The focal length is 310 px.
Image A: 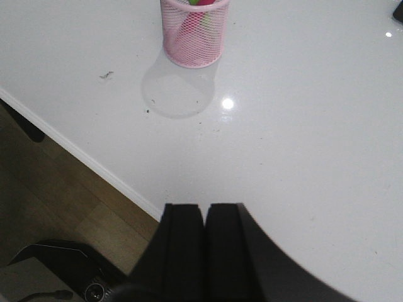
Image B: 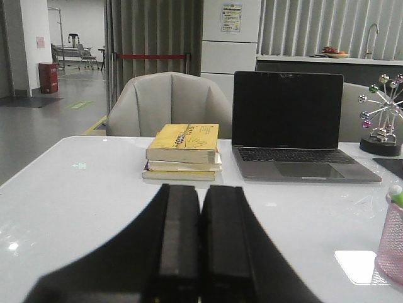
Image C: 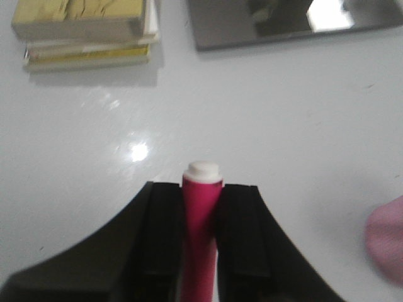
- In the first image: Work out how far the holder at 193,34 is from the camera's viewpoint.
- 35.2 cm
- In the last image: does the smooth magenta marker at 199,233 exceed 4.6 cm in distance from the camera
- yes
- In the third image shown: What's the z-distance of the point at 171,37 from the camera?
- 43.2 cm
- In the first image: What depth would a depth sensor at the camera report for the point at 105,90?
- 38.6 cm
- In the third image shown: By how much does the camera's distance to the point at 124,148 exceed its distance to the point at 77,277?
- 28.6 cm
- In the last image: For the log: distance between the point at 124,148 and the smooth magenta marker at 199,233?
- 25.5 cm
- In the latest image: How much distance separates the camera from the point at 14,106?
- 37.1 cm
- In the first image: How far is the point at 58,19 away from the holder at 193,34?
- 21.0 cm
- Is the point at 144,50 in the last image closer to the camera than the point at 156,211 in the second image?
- no
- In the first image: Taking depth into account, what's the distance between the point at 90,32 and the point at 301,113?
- 29.8 cm
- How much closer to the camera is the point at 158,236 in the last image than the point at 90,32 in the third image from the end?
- 33.8 cm
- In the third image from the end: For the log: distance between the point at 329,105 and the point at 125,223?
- 88.0 cm
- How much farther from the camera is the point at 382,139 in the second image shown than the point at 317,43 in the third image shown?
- 43.9 cm
